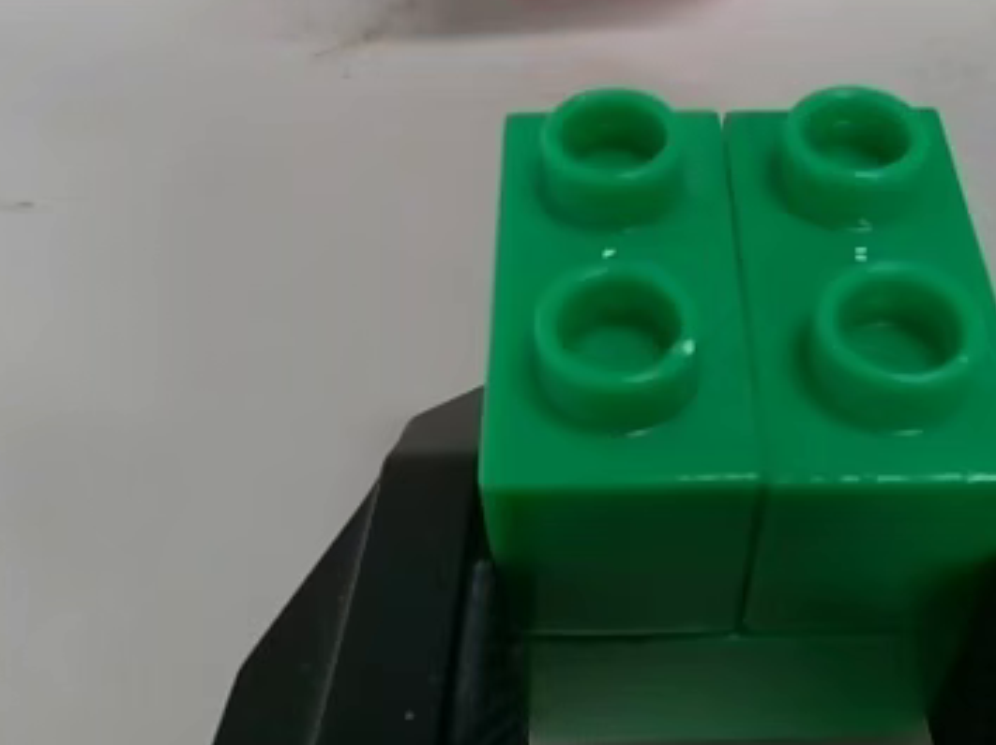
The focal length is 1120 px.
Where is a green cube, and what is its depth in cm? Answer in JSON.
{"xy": [617, 397], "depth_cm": 6.5}
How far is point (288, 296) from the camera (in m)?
0.109
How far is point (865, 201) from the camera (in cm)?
7.6
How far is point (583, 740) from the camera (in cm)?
8.3
